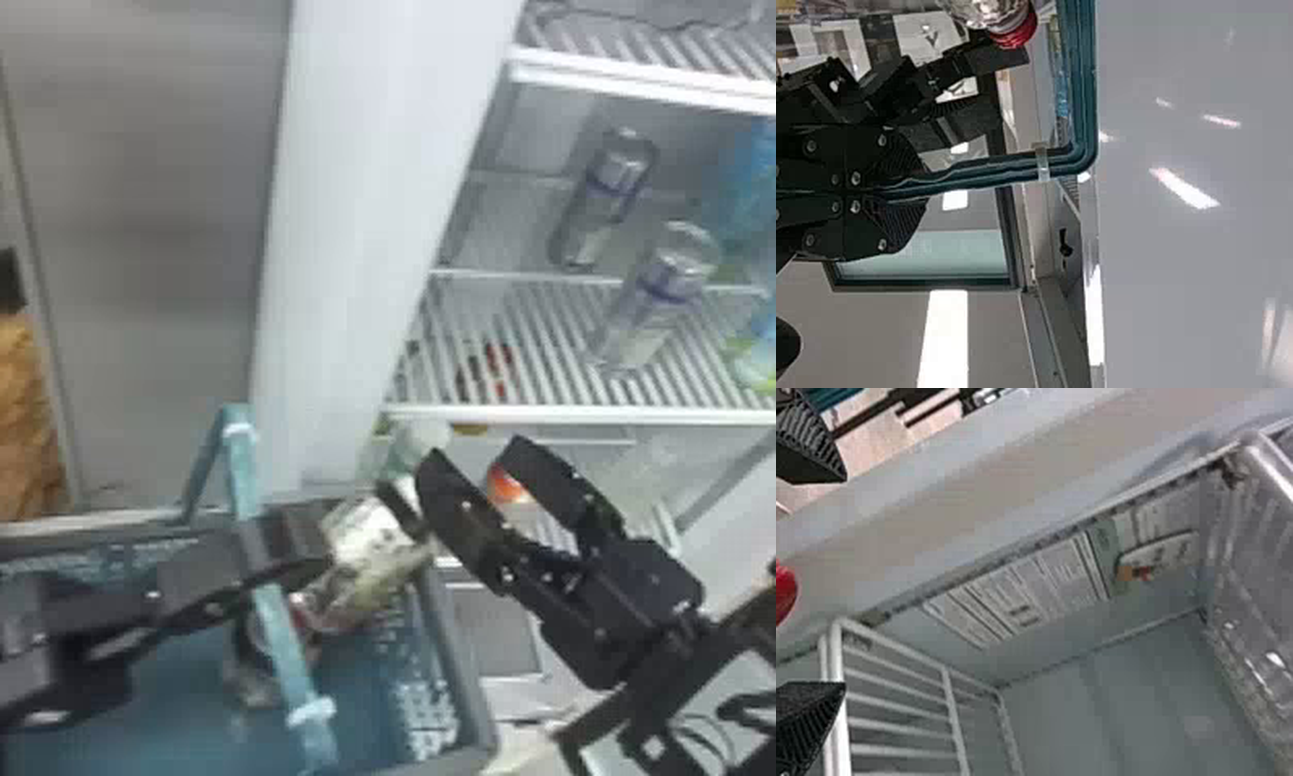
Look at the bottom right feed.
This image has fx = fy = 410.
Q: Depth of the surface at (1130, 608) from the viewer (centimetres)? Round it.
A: 46 cm
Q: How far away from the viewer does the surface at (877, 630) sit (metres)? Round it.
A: 0.32 m
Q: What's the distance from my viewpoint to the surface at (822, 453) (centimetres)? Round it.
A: 14 cm
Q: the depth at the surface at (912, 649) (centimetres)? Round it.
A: 35 cm
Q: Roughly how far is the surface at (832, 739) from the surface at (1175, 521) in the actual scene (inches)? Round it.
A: 11 in
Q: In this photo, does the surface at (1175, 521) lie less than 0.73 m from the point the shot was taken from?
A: Yep
